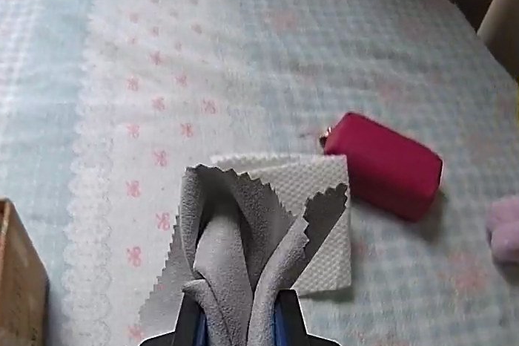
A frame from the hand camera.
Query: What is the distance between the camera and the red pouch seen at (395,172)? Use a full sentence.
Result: From where the picture was taken, the red pouch seen at (395,172) is about 14.2 inches away.
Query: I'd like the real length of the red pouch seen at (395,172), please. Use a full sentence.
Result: End to end, the red pouch seen at (395,172) spans about 4.1 inches.
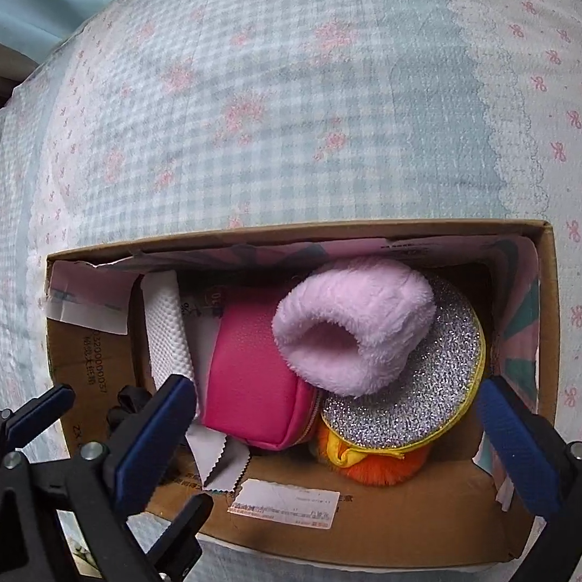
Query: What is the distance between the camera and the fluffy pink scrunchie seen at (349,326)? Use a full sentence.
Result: From where the picture was taken, the fluffy pink scrunchie seen at (349,326) is about 5.2 inches away.
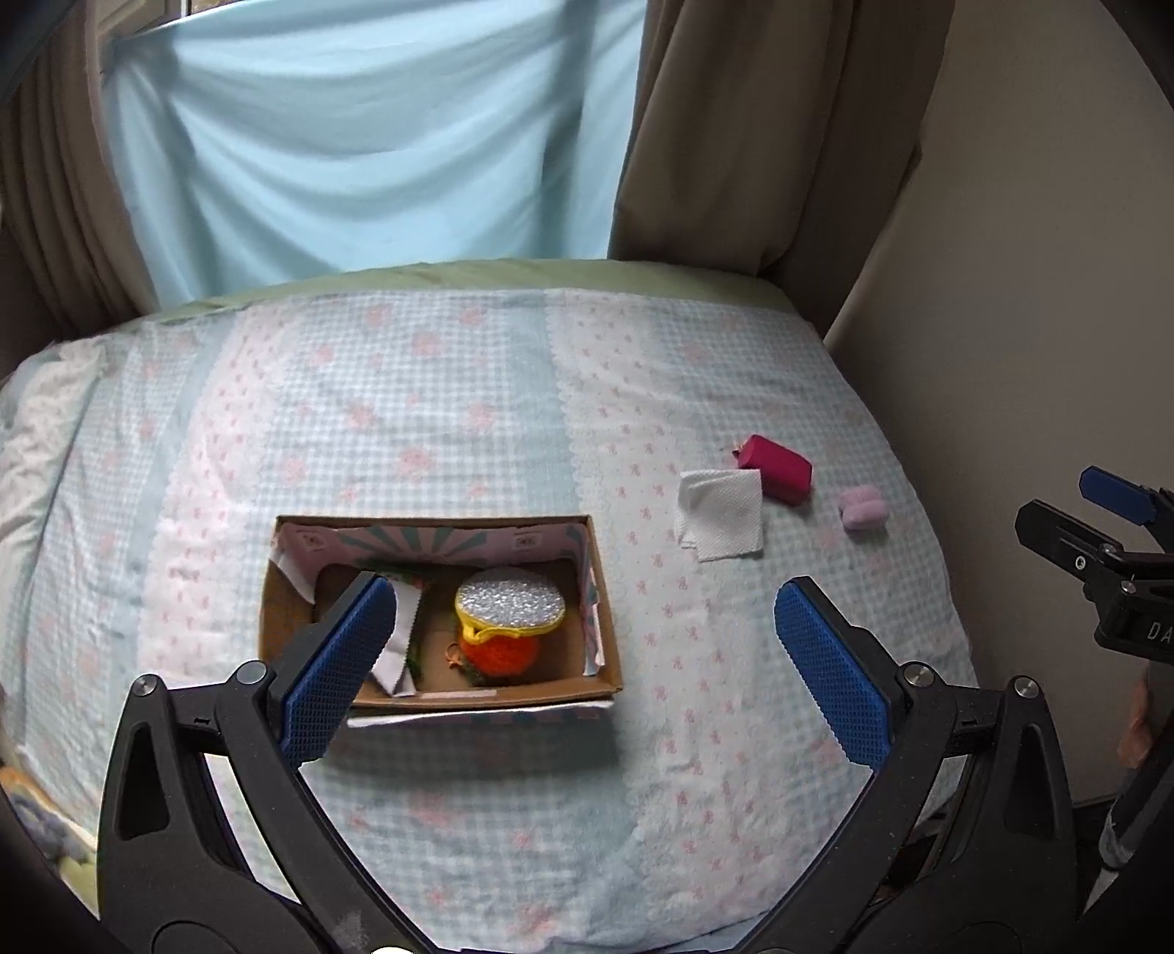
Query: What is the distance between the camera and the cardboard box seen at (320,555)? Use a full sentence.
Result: From where the picture was taken, the cardboard box seen at (320,555) is about 16.4 inches away.
